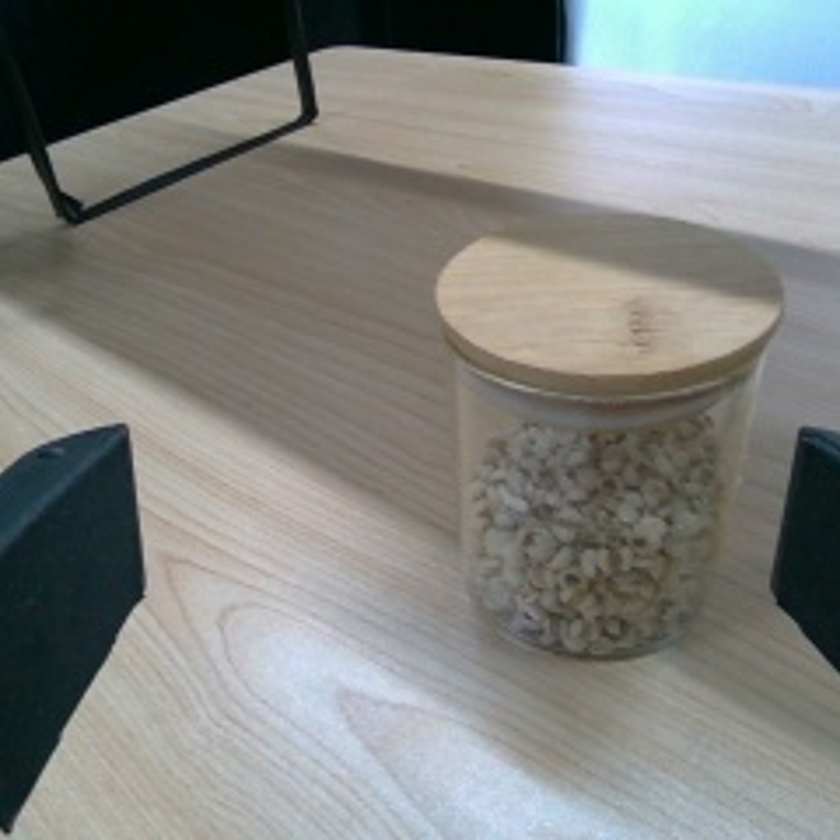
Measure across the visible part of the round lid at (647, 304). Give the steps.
True span ≈ 6.3 cm
Edges: (439, 304), (778, 304)
Apparent span = 778 - 439 = 339 px
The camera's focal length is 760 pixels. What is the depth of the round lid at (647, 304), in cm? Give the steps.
Depth = focal length × true span / apparent span = 760 × 6.3 / 339 = 14.1 cm
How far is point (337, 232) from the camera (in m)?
0.385
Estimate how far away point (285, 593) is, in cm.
20.6
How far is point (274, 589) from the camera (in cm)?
20.8
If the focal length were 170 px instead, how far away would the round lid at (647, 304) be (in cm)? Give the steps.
Depth = focal length × true span / apparent span = 170 × 6.3 / 339 = 3.2 cm
